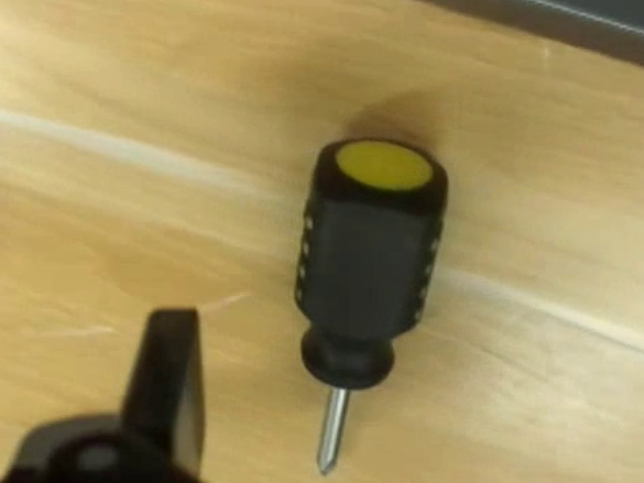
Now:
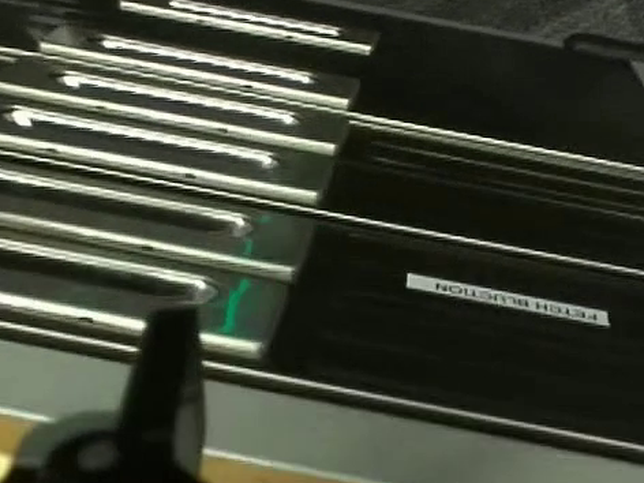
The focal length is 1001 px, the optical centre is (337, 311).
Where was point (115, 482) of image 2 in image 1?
on the gripper
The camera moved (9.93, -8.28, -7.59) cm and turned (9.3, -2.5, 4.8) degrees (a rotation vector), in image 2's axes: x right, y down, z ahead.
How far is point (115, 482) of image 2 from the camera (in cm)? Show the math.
Same point in image 1: it moves with the camera, so can't triangulate
Depth ≈ 10.3 cm
